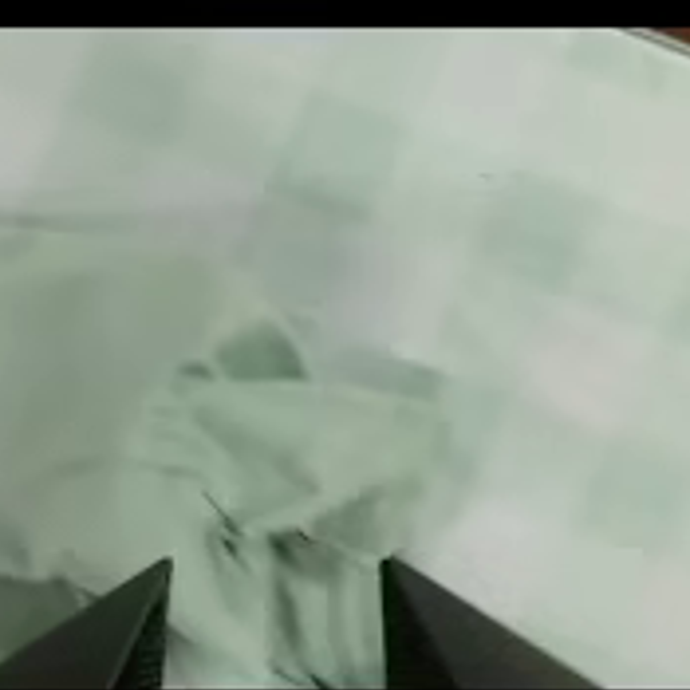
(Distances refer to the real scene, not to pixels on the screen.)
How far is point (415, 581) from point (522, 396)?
16.1 centimetres

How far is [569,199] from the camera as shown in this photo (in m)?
0.333

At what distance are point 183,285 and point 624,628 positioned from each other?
0.201 metres

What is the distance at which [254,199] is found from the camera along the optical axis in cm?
32.8

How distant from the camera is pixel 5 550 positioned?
312mm

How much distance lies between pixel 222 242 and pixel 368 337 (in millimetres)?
63

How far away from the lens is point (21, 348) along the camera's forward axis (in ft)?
1.056

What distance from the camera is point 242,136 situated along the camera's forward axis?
0.321 meters

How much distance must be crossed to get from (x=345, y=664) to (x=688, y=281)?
7.25 inches

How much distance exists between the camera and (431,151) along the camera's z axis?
1.070 ft

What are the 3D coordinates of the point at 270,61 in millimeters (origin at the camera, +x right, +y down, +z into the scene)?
(-27, -99, 323)

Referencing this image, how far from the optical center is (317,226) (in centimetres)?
32.9

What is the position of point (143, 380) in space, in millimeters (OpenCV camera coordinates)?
(-72, 13, 318)

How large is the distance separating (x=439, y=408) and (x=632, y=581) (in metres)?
0.093

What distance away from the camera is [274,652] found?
1.039ft

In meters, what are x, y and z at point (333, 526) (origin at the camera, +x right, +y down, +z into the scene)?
(-0.004, 0.065, 0.322)

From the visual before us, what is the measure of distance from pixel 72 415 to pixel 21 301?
4.6 cm

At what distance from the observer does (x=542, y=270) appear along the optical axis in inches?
12.98
